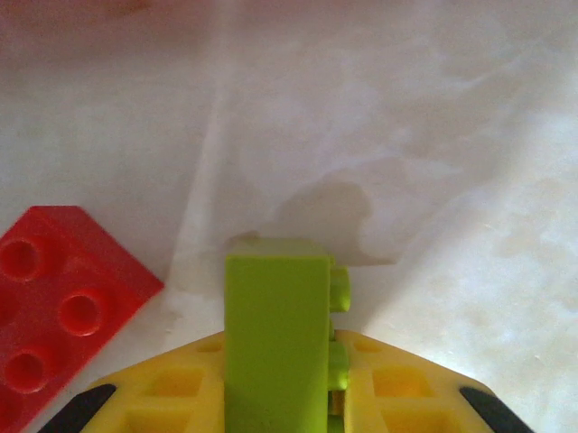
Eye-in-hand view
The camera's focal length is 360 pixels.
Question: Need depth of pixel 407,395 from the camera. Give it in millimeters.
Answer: 72 mm

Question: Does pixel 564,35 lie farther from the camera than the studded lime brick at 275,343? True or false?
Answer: true

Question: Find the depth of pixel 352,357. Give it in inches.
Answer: 3.0 in

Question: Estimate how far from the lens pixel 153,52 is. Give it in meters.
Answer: 0.092 m

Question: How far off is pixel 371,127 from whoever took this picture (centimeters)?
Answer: 9.6 cm

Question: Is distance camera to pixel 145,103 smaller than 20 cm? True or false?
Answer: true

